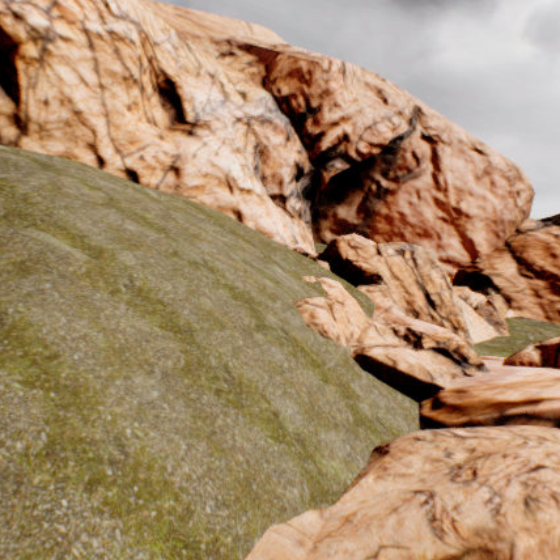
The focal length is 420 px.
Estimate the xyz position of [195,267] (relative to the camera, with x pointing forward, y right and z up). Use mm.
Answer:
(12797, -2464, 409)

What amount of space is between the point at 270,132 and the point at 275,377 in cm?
2348

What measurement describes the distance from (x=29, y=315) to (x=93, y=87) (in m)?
15.4

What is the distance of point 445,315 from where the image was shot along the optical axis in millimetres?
21652

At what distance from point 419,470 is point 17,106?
19.5 meters

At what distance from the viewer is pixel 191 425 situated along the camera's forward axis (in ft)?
25.5

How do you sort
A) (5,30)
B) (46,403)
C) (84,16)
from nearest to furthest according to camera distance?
(46,403) < (5,30) < (84,16)

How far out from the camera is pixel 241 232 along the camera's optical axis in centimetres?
2059

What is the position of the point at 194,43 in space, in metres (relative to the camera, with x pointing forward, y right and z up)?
(33.92, -6.85, 19.29)

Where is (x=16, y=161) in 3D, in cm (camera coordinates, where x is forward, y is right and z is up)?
(1523, -906, 416)

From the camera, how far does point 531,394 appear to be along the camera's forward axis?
1131 cm

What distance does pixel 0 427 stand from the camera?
6295 millimetres

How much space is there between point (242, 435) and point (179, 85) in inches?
896

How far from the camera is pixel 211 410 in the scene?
27.2ft

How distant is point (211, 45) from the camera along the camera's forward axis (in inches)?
1328

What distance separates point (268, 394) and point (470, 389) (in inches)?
279

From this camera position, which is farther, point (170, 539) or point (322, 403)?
point (322, 403)

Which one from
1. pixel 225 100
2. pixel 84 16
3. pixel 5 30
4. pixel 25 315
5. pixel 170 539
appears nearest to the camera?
pixel 170 539

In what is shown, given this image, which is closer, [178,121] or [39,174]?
[39,174]

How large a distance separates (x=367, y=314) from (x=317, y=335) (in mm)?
5677

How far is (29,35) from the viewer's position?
1738 centimetres

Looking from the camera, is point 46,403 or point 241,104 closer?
point 46,403

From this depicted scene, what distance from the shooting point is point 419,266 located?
2288cm
